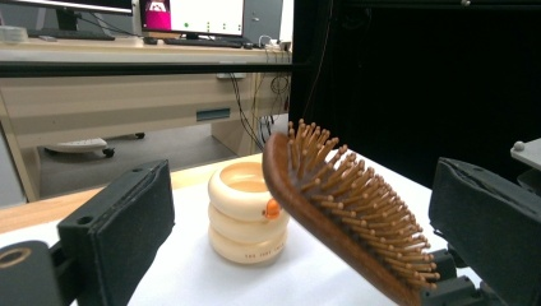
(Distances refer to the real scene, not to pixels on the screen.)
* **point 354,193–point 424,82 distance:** 1.34 m
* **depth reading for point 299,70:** 1.45 m
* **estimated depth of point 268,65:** 1.34 m
